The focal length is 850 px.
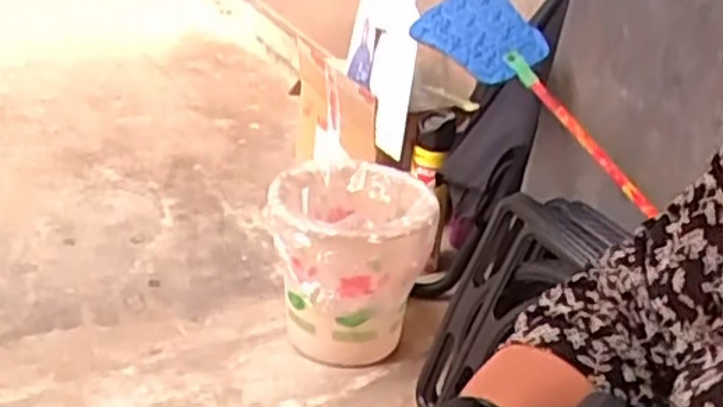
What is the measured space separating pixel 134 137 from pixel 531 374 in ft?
4.247

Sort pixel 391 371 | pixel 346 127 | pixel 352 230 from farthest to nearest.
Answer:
pixel 346 127, pixel 391 371, pixel 352 230

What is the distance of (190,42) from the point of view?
1767mm

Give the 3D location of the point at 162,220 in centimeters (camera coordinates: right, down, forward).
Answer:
(-32.5, 2.8, 137.8)

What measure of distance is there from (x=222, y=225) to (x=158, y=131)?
0.999 ft

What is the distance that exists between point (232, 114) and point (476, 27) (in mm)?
817

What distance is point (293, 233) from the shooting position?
1011 millimetres

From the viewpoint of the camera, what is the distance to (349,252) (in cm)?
100.9

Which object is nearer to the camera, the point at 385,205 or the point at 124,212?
the point at 385,205

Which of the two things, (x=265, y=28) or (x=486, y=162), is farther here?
(x=265, y=28)

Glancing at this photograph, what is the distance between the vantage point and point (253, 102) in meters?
1.618

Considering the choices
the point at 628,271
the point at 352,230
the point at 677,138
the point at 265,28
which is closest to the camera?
the point at 628,271

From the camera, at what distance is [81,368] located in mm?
1118

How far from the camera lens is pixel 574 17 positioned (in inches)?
35.10

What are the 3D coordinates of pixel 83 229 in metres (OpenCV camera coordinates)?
(-0.442, 0.041, 1.336)

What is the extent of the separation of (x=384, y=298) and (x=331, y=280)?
80 mm

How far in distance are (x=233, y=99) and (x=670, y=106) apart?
3.266 ft

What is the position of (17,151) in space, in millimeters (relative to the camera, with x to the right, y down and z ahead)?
(-621, -95, 1521)

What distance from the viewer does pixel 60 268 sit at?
4.182 ft

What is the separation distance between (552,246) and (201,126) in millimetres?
855

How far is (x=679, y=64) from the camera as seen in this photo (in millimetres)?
789

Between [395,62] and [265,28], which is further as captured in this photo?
[265,28]

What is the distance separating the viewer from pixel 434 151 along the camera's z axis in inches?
47.05
